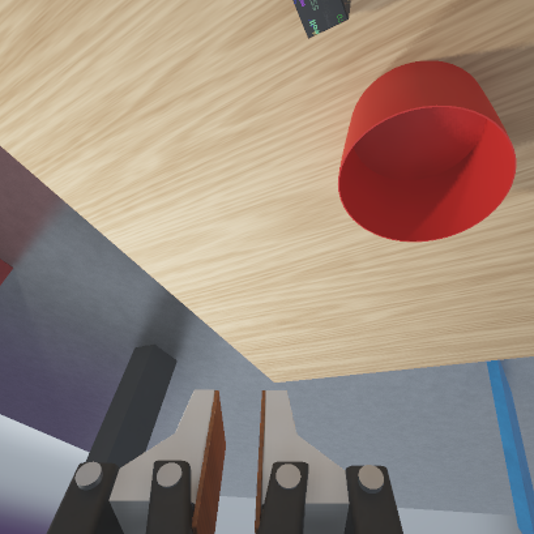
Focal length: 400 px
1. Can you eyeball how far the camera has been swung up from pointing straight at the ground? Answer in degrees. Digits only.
51
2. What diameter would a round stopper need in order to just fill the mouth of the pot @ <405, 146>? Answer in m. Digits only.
0.14
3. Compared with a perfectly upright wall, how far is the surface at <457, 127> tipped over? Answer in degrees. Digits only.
90
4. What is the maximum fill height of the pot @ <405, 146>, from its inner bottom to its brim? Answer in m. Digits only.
0.09
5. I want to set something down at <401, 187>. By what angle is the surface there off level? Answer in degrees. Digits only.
84
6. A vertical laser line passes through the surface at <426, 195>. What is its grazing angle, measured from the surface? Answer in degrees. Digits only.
5
